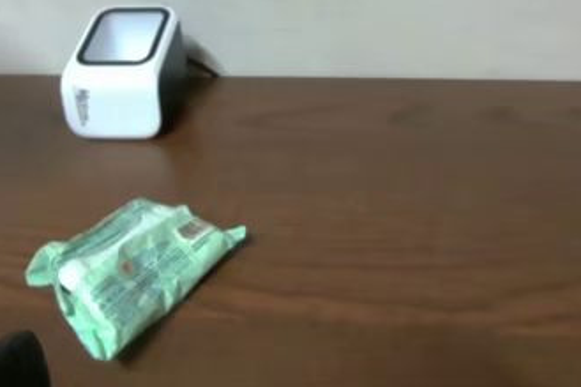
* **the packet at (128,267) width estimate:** 2.6 in
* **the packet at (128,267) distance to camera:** 12.2 in
